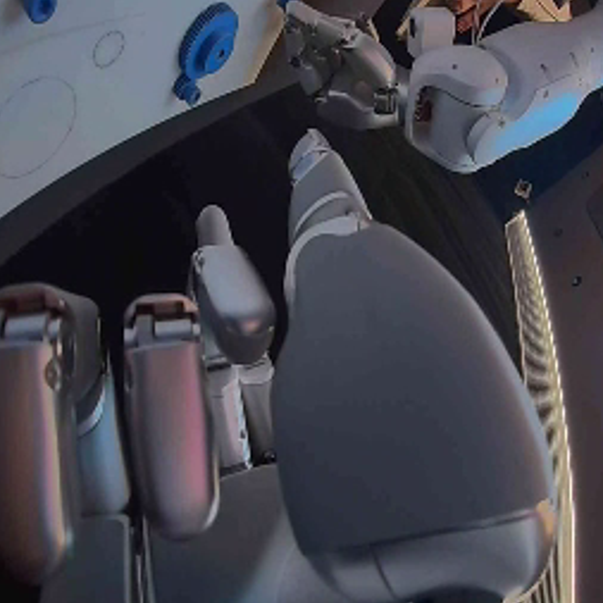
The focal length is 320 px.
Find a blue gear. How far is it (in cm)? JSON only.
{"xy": [208, 41], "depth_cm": 23.4}
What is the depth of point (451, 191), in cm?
195.3
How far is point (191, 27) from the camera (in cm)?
21.9
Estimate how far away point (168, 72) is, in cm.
24.0
